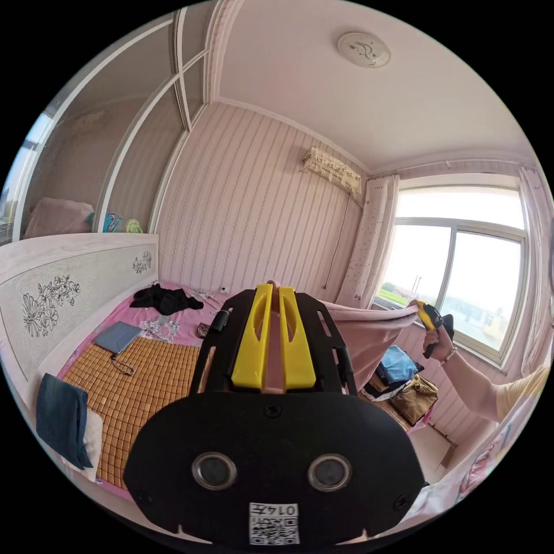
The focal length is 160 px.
Tell me the distance between the camera and the point at (350, 250). No need to be exact. Reply in plain English.
Seen from the camera, the point at (350, 250) lies at a depth of 2.8 metres.
Give the depth of the point at (283, 229) relative to the camera. No need to be exact. Reply in plain English.
The z-distance from the camera to the point at (283, 229) is 2.3 metres.
Depth to the point at (275, 268), please. No need to be exact. Reply in plain English.
Looking through the camera, the point at (275, 268) is about 2.4 metres away.
what depth is the point at (181, 182) at
No need to be exact. Reply in plain English.
The distance from the camera to the point at (181, 182) is 1.6 metres.
depth of the point at (253, 258)
No need to be exact. Reply in plain English.
The point at (253, 258) sits 2.3 metres from the camera.
In this picture, how far from the camera is the point at (352, 152)? No need to be exact. Reply in plain English.
Along the camera's viewing axis, the point at (352, 152) is 2.2 metres out.
